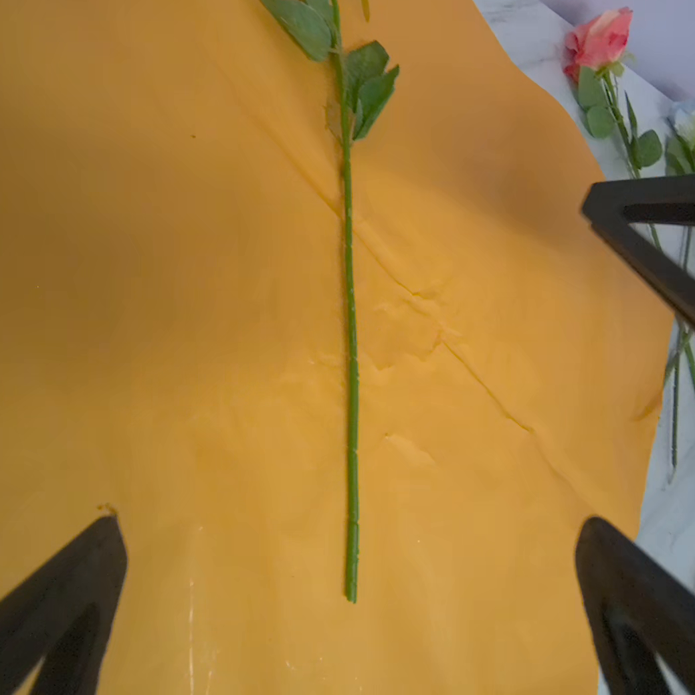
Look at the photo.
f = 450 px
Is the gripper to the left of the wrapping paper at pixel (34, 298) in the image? No.
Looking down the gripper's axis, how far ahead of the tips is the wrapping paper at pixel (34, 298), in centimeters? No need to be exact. 12 cm.
